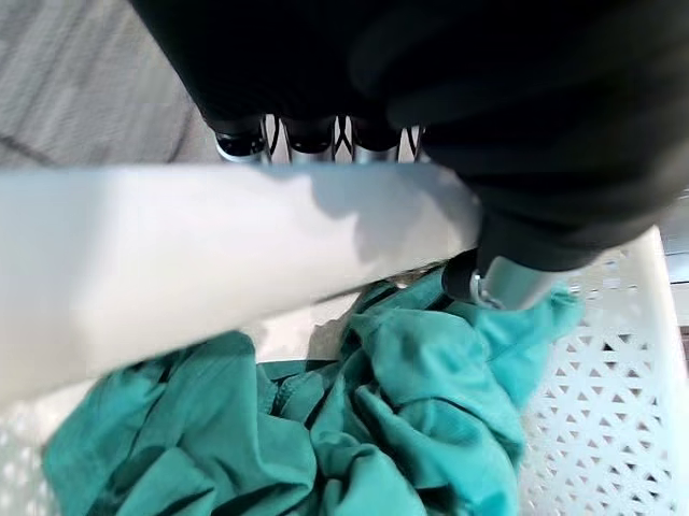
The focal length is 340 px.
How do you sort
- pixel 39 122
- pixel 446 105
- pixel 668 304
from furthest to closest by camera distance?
pixel 39 122, pixel 668 304, pixel 446 105

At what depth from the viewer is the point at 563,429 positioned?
22.6 centimetres

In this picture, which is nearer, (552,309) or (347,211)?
(347,211)

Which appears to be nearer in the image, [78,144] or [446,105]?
[446,105]

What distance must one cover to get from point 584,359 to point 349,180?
21.0 centimetres

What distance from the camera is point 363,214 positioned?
0.257ft

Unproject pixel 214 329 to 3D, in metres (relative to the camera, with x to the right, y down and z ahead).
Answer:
(-0.028, 0.011, 0.069)

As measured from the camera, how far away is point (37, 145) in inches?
20.22

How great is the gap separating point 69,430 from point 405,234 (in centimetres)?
18.9

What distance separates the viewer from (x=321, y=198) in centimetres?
7.3

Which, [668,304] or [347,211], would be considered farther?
[668,304]

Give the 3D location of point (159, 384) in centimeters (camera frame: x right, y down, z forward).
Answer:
(-10.0, 5.6, 17.7)

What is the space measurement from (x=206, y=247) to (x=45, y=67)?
0.73 meters

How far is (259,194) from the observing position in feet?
0.22

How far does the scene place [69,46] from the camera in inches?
21.53

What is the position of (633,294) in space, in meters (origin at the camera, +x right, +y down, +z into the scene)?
(0.159, 0.010, 0.190)

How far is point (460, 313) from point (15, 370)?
194mm

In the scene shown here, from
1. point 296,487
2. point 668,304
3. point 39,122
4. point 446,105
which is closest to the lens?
point 446,105

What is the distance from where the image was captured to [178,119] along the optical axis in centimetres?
64.8

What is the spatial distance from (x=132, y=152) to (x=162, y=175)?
674 millimetres

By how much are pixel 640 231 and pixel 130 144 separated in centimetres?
72.5

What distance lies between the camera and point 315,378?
207 millimetres

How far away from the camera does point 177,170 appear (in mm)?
61
